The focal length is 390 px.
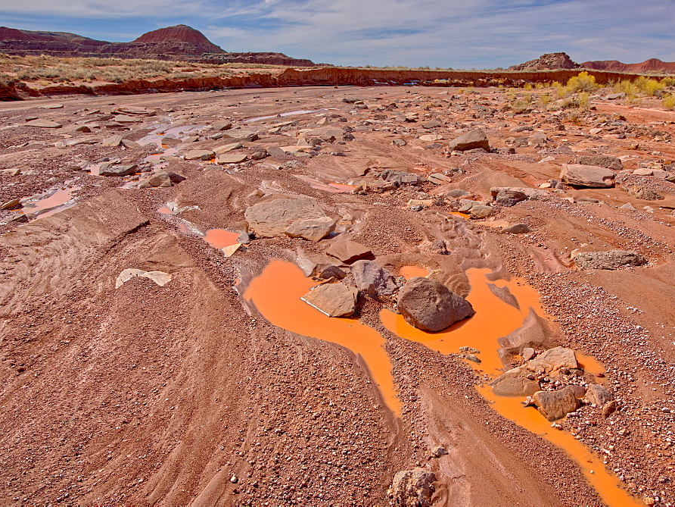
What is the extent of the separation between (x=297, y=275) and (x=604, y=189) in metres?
7.06

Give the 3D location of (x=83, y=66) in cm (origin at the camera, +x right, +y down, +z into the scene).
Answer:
(-2058, -1520, 3268)

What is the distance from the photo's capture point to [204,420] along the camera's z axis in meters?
3.35

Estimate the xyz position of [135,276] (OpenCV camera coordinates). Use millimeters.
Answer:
(-2767, 311, 5484)

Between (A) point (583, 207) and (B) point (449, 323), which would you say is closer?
(B) point (449, 323)

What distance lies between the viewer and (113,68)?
3194 centimetres

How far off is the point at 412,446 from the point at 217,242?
4846 millimetres

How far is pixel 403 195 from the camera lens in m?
8.56

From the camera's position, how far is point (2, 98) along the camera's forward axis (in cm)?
2180

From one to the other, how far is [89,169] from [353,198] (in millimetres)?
7460

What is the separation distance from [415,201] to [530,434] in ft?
17.9

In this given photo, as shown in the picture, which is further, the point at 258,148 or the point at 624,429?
the point at 258,148

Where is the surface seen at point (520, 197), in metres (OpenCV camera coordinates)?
(3.69, -1.13, 7.74)

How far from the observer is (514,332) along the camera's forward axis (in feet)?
15.1

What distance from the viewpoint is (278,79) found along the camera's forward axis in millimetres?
35910

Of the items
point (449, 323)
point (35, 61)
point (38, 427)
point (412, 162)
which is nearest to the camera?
point (38, 427)

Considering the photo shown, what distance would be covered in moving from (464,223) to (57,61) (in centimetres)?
4118

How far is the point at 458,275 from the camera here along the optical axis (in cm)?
567

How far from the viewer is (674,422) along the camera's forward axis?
10.3 feet

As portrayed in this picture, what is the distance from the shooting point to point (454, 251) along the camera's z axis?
630cm

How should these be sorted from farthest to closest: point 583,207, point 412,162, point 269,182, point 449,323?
1. point 412,162
2. point 269,182
3. point 583,207
4. point 449,323

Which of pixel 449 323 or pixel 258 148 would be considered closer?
pixel 449 323

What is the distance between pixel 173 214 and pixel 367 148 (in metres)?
6.54
